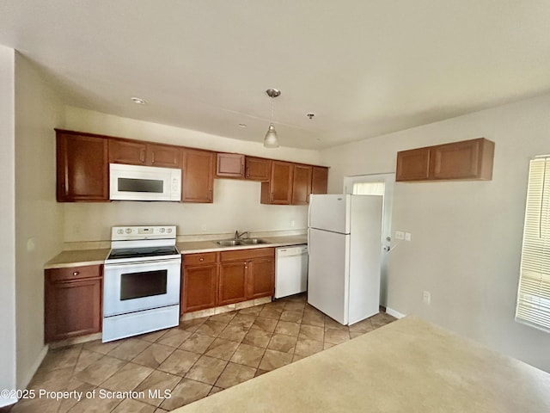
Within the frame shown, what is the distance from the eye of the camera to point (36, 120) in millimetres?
2109

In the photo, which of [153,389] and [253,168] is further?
[253,168]

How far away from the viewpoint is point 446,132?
112 inches

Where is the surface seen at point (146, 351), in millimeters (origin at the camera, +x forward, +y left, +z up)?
(2479, 1346, -1517)

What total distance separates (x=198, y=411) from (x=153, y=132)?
3450 mm

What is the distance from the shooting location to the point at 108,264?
8.32 feet

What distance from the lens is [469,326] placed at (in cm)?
257

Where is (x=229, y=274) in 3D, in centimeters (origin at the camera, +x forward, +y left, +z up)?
(335, 65, -97)

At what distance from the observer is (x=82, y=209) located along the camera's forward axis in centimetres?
295

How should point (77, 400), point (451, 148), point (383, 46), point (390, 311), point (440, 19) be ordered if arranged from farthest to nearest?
1. point (390, 311)
2. point (451, 148)
3. point (77, 400)
4. point (383, 46)
5. point (440, 19)

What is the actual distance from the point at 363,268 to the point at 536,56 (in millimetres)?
2487

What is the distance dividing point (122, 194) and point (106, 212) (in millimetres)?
482

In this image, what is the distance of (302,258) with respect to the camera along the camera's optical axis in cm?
395

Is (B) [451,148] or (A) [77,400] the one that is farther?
(B) [451,148]

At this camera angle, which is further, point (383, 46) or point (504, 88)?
point (504, 88)

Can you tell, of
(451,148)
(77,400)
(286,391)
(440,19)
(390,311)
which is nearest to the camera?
(286,391)

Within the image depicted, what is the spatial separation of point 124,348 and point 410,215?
12.3 ft

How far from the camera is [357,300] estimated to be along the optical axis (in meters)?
3.13

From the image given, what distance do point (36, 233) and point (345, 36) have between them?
9.72 ft

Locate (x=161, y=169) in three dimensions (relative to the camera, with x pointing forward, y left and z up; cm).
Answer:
(305, 147, 48)

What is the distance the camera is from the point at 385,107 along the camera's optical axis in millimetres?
2561

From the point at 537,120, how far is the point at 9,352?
15.7 ft

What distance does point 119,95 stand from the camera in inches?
96.3
